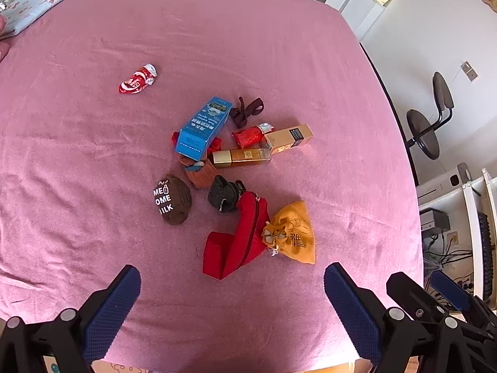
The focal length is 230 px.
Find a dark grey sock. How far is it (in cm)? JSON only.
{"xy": [225, 194], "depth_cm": 36.4}
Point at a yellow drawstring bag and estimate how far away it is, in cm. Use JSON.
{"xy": [293, 234], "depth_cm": 37.9}
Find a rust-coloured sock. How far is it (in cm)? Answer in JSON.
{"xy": [200, 173], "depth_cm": 38.6}
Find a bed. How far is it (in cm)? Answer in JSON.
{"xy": [45, 177], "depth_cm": 35.2}
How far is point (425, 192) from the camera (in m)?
1.077
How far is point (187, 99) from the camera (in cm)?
47.4
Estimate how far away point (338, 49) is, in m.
0.754
